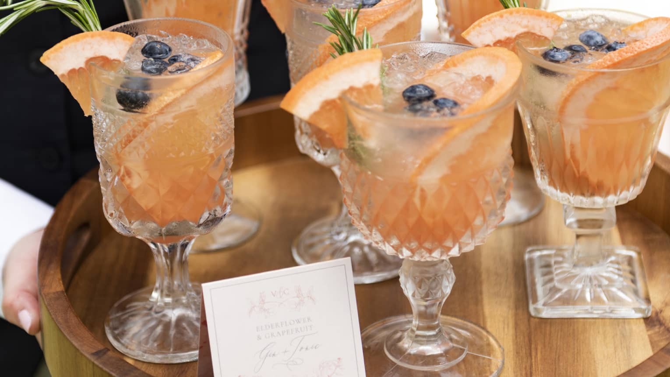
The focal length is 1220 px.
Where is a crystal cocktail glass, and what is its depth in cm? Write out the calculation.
Location: (164, 184)
Opposite edges: (156, 361), (175, 18)
Apparent span = √((175 - 156)² + (361 - 18)²) = 344 px
True span ≈ 16.6 cm
Depth = focal length × true span / apparent span = 1220 × 16.6 / 344 = 58.9 cm
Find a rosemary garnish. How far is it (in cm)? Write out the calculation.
Location: (342, 49)
Opposite edges: (345, 11), (360, 163)
Apparent span = √((360 - 345)² + (163 - 11)²) = 153 px
True span ≈ 7.1 cm
Depth = focal length × true span / apparent span = 1220 × 7.1 / 153 = 56.6 cm
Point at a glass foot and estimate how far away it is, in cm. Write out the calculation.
Location: (587, 284)
Opposite edges: (527, 280), (646, 288)
Apparent span = √((646 - 527)² + (288 - 280)²) = 119 px
True span ≈ 6.6 cm
Depth = focal length × true span / apparent span = 1220 × 6.6 / 119 = 67.7 cm
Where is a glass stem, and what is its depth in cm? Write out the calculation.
Location: (427, 298)
Opposite edges: (426, 345), (427, 262)
Apparent span = √((427 - 426)² + (345 - 262)²) = 83 px
True span ≈ 4.0 cm
Depth = focal length × true span / apparent span = 1220 × 4.0 / 83 = 58.8 cm
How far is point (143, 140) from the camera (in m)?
0.57
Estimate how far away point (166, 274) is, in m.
0.65
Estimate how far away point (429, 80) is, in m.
0.55
